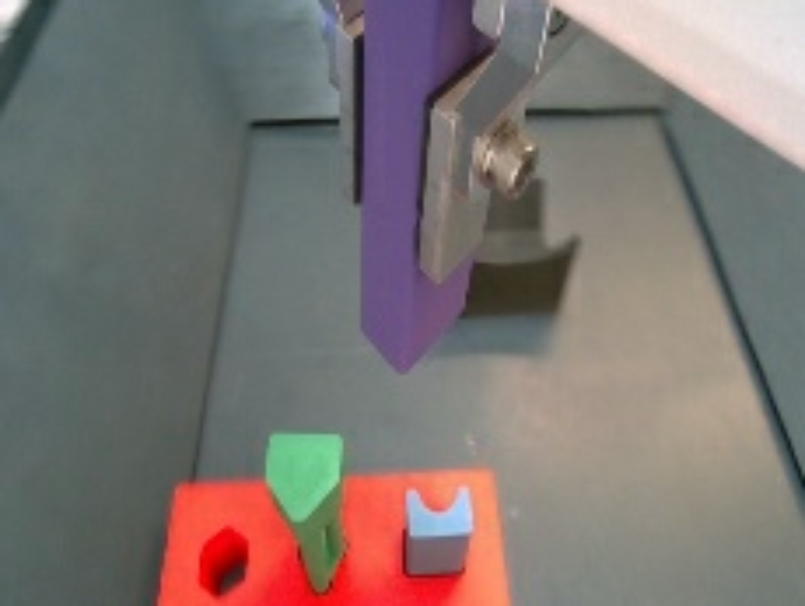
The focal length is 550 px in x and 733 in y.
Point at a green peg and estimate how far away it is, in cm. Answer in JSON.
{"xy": [306, 478], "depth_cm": 28.7}
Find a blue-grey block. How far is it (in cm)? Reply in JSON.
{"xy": [435, 541], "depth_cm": 32.9}
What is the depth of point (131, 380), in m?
0.431
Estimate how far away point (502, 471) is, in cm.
44.9
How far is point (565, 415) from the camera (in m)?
0.472
